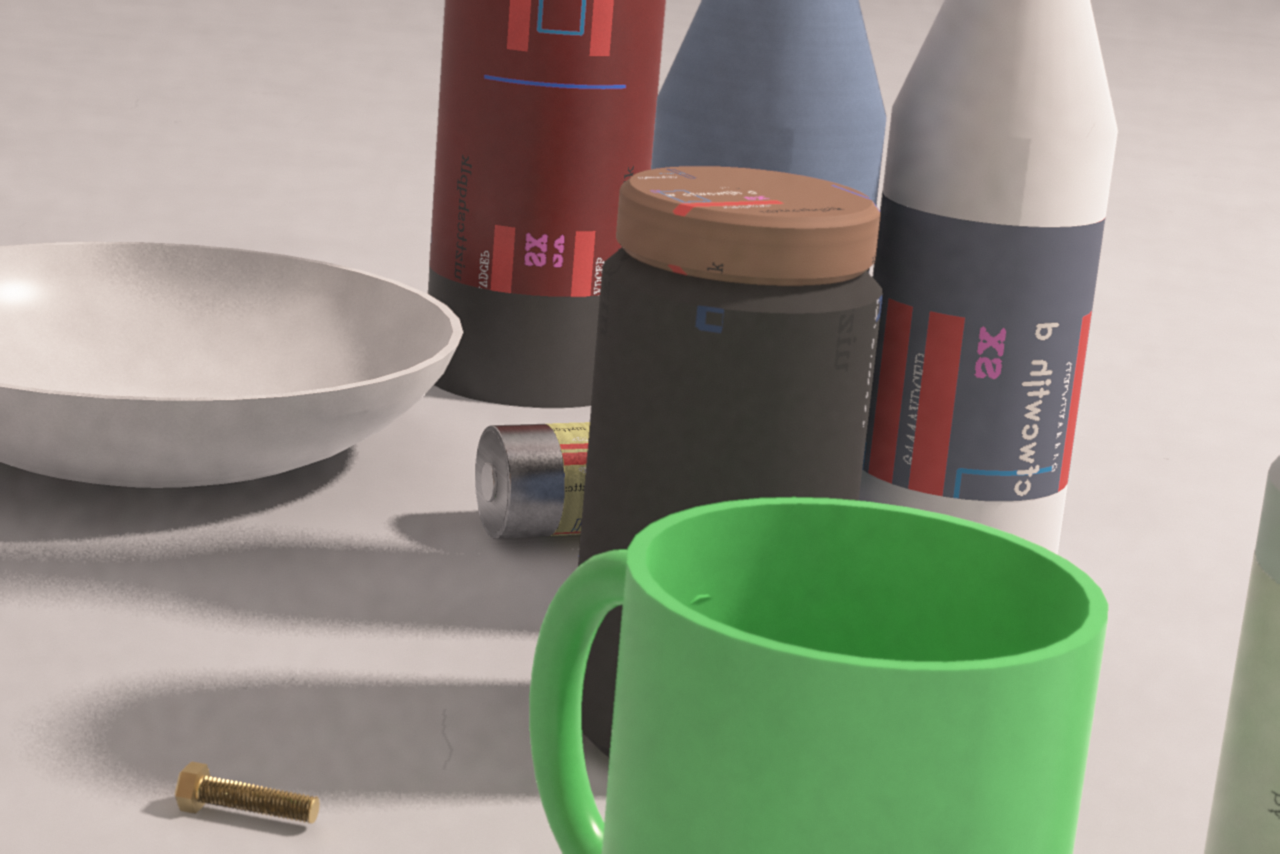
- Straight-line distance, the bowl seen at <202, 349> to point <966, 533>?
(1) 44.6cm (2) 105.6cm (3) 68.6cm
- (1)
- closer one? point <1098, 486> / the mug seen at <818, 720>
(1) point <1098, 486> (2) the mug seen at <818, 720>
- (2)
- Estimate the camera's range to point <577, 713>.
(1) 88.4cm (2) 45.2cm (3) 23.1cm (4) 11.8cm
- (2)
